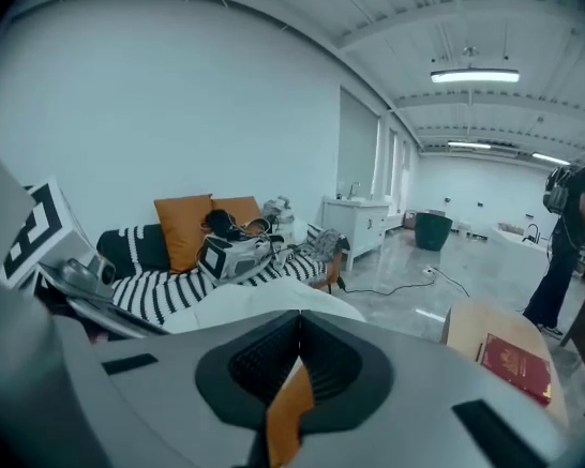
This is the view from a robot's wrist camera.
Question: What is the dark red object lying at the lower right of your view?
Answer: It is a dark red book or booklet with gold markings on its cover.

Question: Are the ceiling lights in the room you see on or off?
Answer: The ceiling lights are on.

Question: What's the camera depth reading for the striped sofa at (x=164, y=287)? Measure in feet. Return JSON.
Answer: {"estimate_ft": 2.3}

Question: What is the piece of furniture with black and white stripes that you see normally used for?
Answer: Sitting or lounging on

